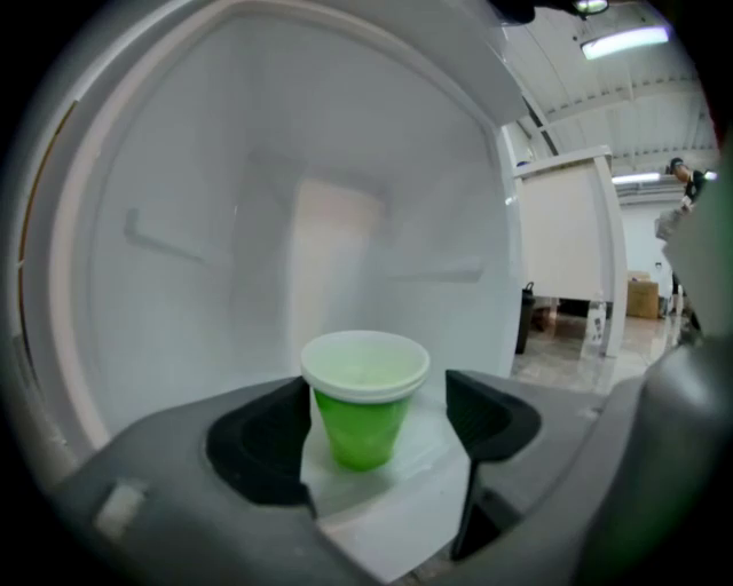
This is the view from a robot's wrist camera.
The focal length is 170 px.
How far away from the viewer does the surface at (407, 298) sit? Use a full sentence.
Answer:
The z-distance from the camera to the surface at (407, 298) is 21 centimetres.
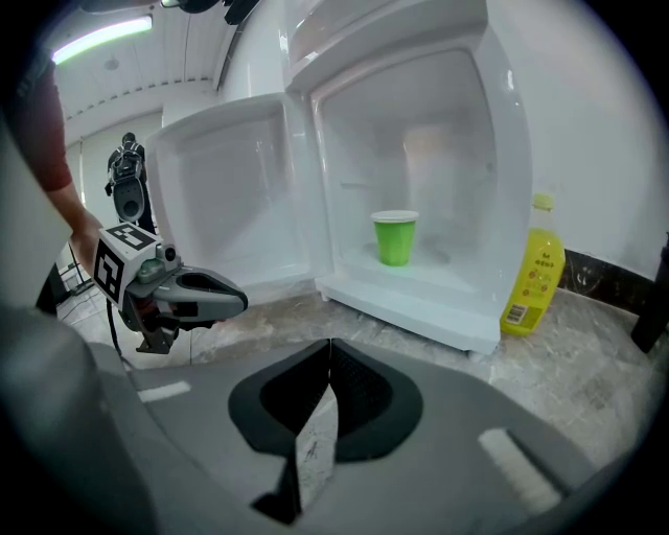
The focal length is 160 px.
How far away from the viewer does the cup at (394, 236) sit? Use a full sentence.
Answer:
The z-distance from the camera to the cup at (394, 236) is 22 centimetres.
